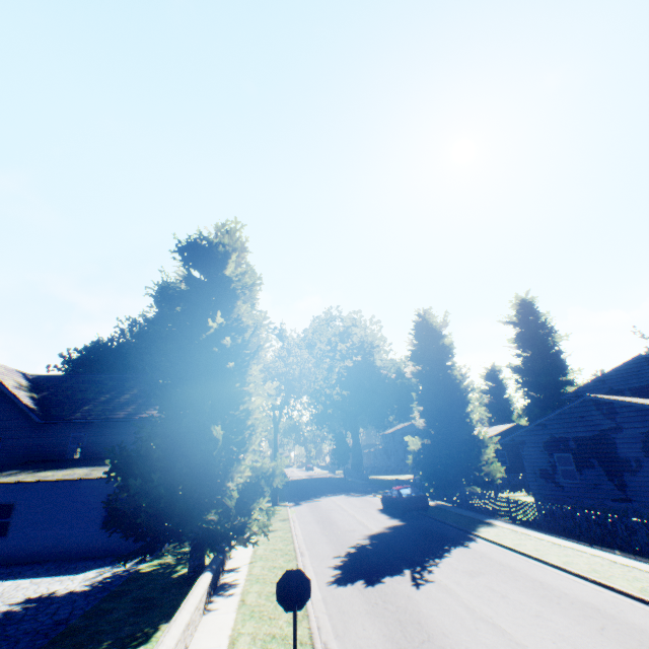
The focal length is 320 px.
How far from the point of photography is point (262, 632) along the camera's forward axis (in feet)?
25.9

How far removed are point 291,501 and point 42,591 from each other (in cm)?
2264

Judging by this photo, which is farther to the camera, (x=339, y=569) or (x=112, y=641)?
(x=339, y=569)

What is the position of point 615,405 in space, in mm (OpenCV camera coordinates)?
(16186, 4491, 18078)

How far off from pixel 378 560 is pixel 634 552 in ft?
31.4

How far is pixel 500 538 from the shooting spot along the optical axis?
15.0 metres

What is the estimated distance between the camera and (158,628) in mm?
8516

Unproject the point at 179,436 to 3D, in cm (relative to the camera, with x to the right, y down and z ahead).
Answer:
(-561, 435, 1260)

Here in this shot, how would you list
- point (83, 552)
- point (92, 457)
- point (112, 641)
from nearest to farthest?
point (112, 641) < point (83, 552) < point (92, 457)

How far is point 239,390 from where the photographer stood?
13648 millimetres

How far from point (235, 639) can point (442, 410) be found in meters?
21.8

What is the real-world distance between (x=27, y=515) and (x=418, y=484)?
28544 millimetres

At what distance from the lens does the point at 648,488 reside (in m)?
16.4

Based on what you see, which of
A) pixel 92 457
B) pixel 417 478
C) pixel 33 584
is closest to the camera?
pixel 33 584

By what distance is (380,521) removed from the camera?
20359 mm

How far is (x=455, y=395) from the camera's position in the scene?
25109 millimetres

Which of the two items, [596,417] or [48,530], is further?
[596,417]

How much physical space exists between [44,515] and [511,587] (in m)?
20.4

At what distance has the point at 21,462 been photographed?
66.0 feet

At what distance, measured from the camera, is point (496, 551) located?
1362cm

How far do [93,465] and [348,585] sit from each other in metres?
16.5

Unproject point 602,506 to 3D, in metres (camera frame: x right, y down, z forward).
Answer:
(15.45, 10.11, 18.02)

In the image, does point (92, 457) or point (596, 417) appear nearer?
point (596, 417)
